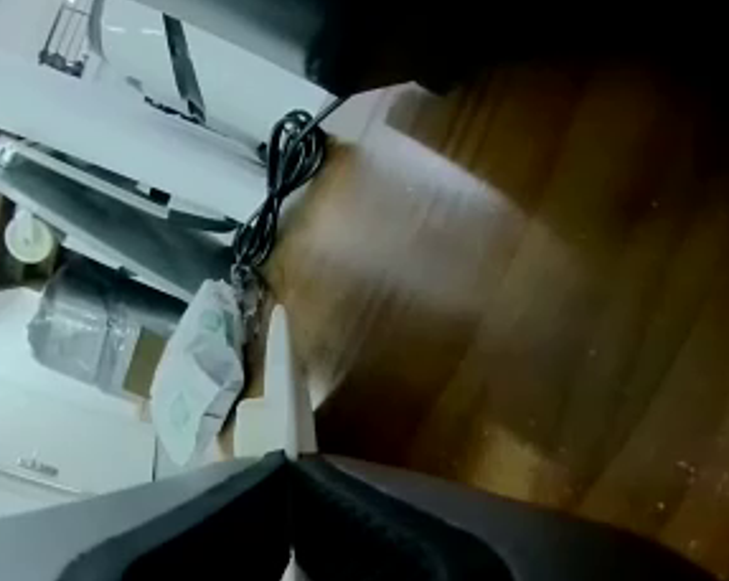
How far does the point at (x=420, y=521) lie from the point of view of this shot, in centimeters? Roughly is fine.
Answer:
8
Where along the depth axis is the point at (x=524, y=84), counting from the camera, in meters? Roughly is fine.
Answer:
0.16
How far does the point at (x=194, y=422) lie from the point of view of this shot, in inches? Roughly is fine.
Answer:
12
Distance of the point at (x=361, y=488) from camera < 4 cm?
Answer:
no
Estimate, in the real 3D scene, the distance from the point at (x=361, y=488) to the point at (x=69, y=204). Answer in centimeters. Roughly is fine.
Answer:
107
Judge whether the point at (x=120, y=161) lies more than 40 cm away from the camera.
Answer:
yes
